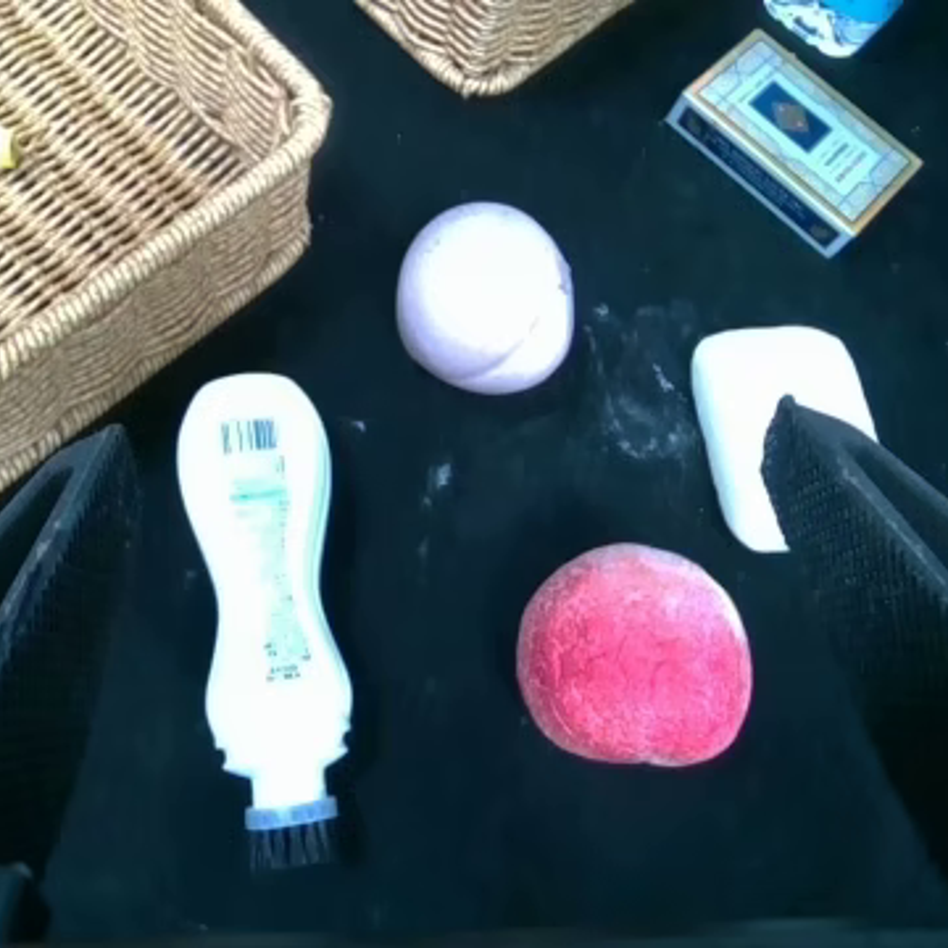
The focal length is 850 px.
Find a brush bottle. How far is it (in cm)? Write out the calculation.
Location: (262, 593)
Endpoints: (246, 374), (286, 828)
Span in the image = √((286 - 246)² + (828 - 374)²) = 456 px
Physical span ≈ 13.6 cm
Distance from the camera = focal length × physical span / span in the image = 850 × 13.6 / 456 = 25.4 cm
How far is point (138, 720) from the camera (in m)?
0.27
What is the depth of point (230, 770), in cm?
24.3
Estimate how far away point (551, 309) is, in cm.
28.9
